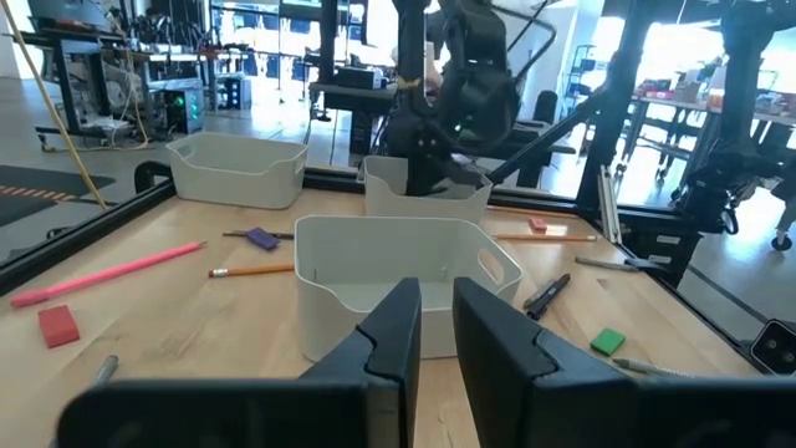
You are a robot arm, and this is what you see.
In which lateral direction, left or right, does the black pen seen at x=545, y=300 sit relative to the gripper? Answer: Right
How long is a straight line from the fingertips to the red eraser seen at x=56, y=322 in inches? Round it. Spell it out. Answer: Fifteen inches
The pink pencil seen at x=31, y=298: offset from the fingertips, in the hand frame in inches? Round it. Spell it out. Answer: Fourteen inches left, five inches down, nine inches forward
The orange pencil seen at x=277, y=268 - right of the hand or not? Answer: No
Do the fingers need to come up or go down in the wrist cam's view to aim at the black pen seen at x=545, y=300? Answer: Down
